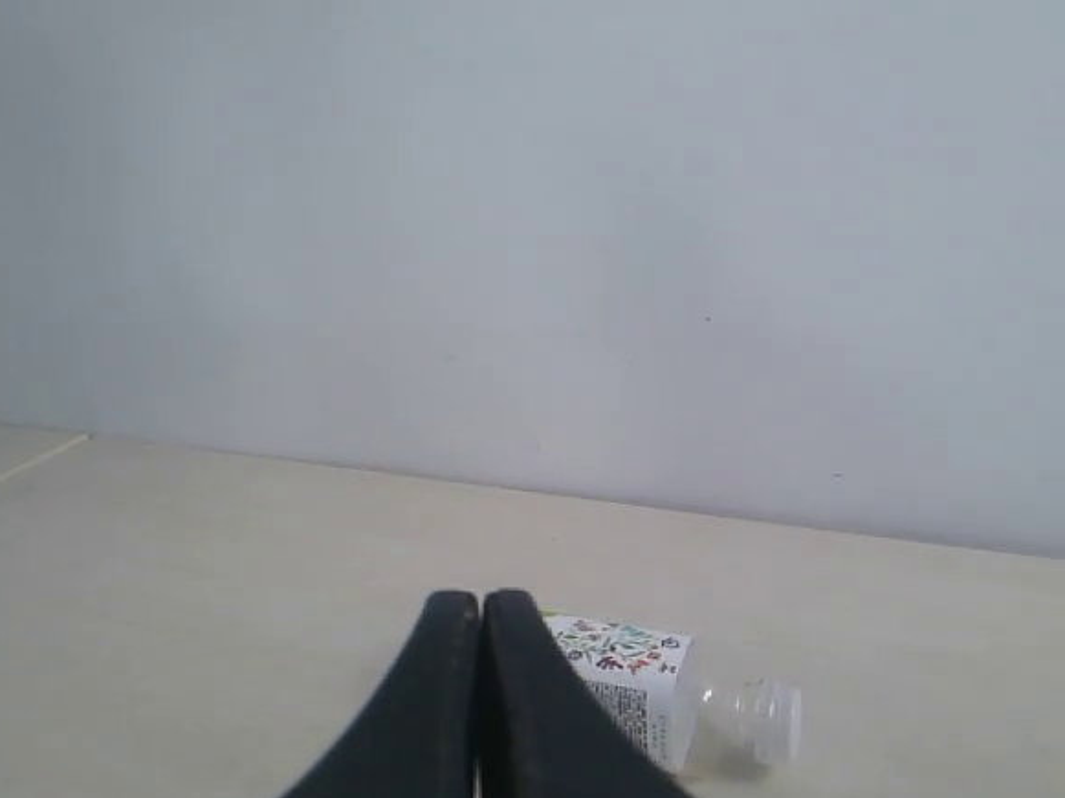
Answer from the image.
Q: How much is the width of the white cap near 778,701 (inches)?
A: Roughly 0.9 in.
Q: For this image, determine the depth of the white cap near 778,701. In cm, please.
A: Roughly 46.4 cm.
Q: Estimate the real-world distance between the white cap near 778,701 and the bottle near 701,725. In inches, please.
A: Roughly 2.7 in.
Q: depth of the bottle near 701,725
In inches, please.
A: Roughly 20.5 in.
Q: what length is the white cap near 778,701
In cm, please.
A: Roughly 4.0 cm.
